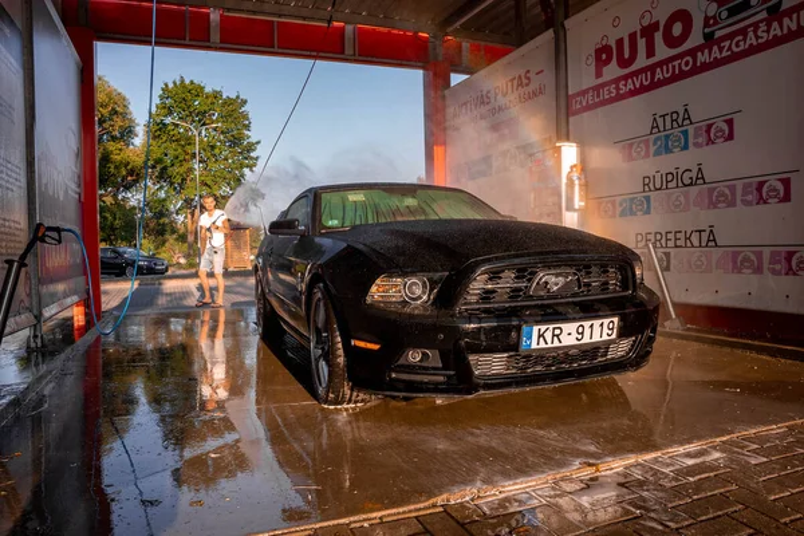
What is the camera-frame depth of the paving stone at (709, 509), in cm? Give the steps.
Edges: (678, 509), (742, 506)
Physical span across the line of sight ≈ 22.8 cm
Span in the image = √((742 − 678)² + (509 − 506)²) = 64 px
Focal length ≈ 610 px
Depth = focal length × physical span ÷ span in the image = 610 × 22.8 ÷ 64 = 217.3 cm
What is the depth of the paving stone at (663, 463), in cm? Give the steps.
Edges: (644, 463), (683, 462)
Physical span across the line of sight ≈ 16.7 cm
Span in the image = √((683 − 644)² + (463 − 462)²) = 39 px
Depth = focal length × physical span ÷ span in the image = 610 × 16.7 ÷ 39 = 261.2 cm
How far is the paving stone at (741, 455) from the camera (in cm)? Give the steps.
Edges: (715, 447), (768, 460)
Physical span across the line of sight ≈ 23.7 cm
Span in the image = √((768 − 715)² + (460 − 447)²) = 55 px
Depth = focal length × physical span ÷ span in the image = 610 × 23.7 ÷ 55 = 262.9 cm
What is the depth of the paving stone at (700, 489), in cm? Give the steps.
Edges: (672, 488), (736, 486)
Physical span across the line of sight ≈ 24.6 cm
Span in the image = √((736 − 672)² + (488 − 486)²) = 64 px
Depth = focal length × physical span ÷ span in the image = 610 × 24.6 ÷ 64 = 234.5 cm
